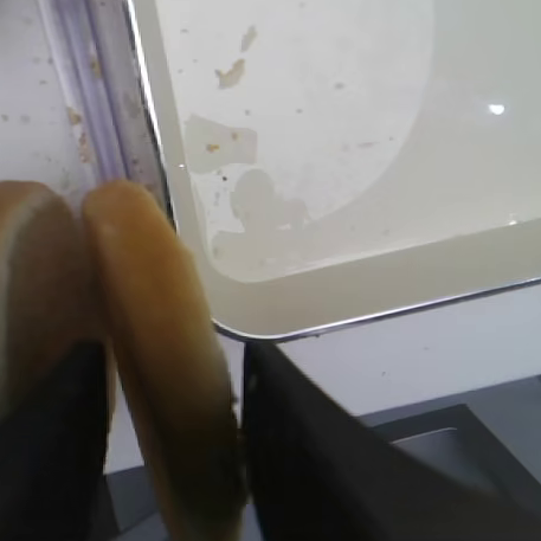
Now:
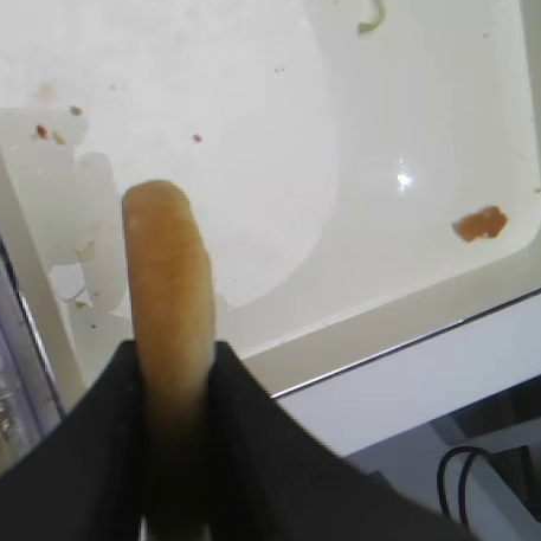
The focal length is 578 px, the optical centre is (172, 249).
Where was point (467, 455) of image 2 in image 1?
out of view
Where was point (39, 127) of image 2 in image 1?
out of view
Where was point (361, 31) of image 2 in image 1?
out of view
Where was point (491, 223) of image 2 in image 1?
out of view
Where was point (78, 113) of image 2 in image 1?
out of view
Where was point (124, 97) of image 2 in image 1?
out of view
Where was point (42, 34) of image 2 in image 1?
out of view
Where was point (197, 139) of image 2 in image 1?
out of view
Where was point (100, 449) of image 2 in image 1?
on the gripper
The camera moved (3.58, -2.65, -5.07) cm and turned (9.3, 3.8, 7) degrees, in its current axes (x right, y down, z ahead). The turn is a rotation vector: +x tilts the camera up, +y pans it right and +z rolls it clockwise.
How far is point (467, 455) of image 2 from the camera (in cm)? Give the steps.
Match in image 1: out of view, so can't triangulate
Estimated depth ≈ 47.8 cm
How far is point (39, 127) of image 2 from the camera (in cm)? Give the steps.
Match in image 1: out of view, so can't triangulate
Estimated depth ≈ 22.4 cm
